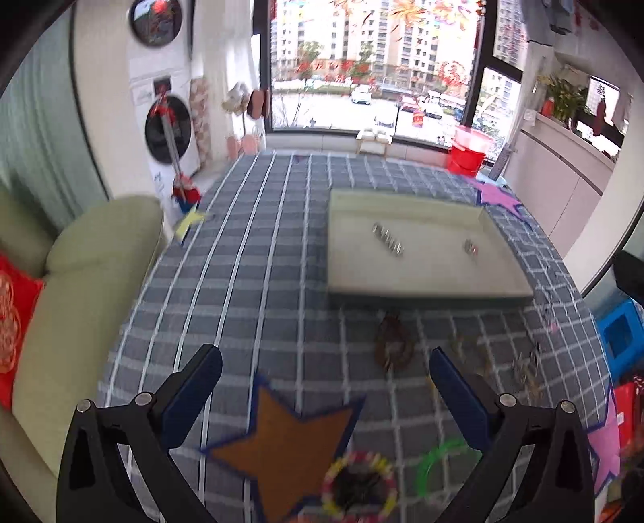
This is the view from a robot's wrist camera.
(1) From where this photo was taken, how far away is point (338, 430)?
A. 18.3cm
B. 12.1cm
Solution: A.
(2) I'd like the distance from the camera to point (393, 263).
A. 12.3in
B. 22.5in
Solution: A.
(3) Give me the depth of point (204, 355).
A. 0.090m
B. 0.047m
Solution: A.
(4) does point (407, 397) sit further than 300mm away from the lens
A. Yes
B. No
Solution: B.
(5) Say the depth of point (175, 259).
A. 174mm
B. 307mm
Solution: B.
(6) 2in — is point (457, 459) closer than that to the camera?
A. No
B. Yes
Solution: A.
